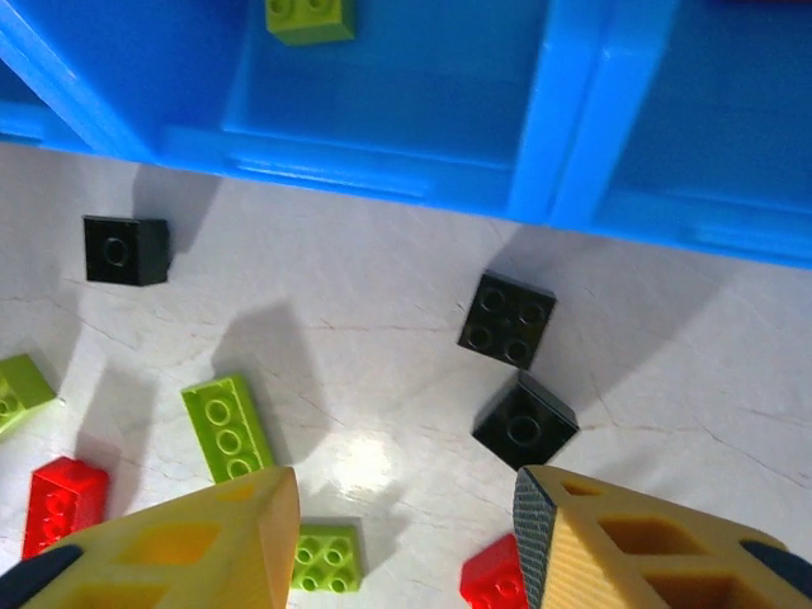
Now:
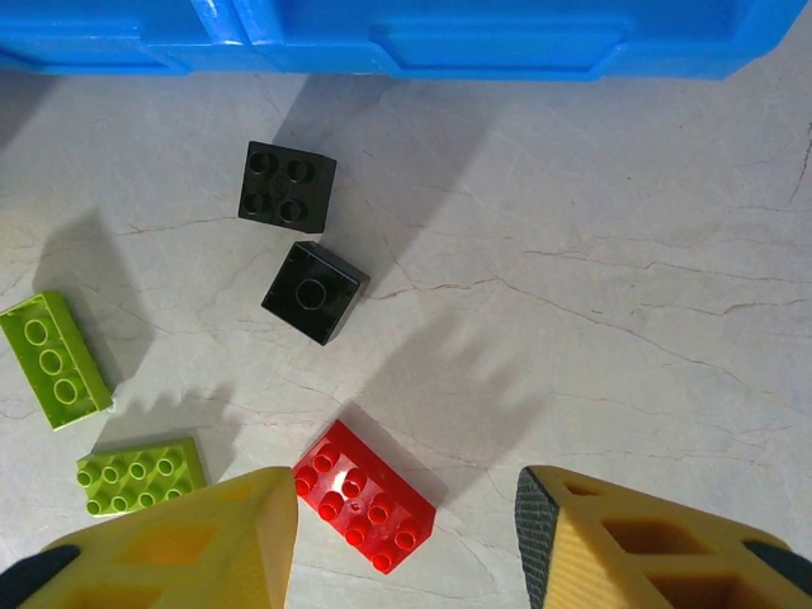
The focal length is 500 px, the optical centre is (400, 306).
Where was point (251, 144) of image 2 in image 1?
[484, 278]
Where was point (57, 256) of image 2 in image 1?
[241, 338]
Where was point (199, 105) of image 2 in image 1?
[415, 217]
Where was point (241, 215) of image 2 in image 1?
[462, 343]
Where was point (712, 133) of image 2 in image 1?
out of view
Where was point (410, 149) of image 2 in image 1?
[635, 293]
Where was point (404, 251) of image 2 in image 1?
[609, 389]
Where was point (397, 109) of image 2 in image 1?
[628, 253]
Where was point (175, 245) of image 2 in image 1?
[368, 346]
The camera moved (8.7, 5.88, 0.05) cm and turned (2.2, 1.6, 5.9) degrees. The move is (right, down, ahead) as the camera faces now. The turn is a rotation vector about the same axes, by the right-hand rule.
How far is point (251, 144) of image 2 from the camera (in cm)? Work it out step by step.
Match in image 1: (484, 278)
Lens distortion: small
With the camera's turn undone = (484, 278) rotated by (-2.2, -1.6, -5.9) degrees = (467, 290)
Disparity in x = 467 - 251 = 216 px
Pixels from centre = 467 - 400 = 67 px
Depth = (focal length * move right - pixels from centre * move ahead) / disparity = (500 * 8.7 - 67 * 0.05) / 216 = (4350 - 3.35) / 216 = 4346.65 / 216 = 20.1 cm
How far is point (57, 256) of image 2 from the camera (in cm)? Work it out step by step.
Match in image 1: (241, 338)
Lens distortion: small
With the camera's turn undone = (241, 338) rotated by (-2.2, -1.6, -5.9) degrees = (230, 375)
Disparity in x = 230 - 57 = 173 px
Pixels from centre = 230 - 400 = -170 px
Depth = (focal length * move right - pixels from centre * move ahead) / disparity = (500 * 8.7 - (-170) * 0.05) / 173 = (4350 - (-8.5)) / 173 = 4358.5 / 173 = 25.2 cm
